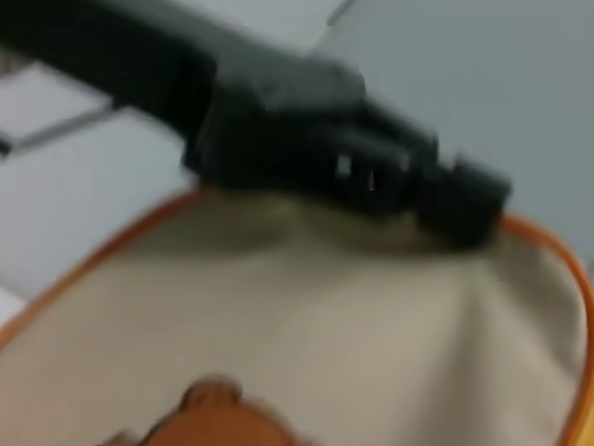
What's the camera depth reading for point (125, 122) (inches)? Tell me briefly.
Point (125, 122) sits about 31.9 in away.
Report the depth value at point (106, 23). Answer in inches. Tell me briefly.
9.2 in, roughly.
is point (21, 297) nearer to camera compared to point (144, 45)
no
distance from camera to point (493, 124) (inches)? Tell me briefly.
It's about 27.8 in away.
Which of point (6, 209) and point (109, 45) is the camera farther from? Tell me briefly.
Probably point (6, 209).
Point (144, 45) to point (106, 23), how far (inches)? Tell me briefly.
The distance is about 0.5 in.
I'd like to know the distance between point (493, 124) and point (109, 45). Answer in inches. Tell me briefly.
About 20.3 in apart.
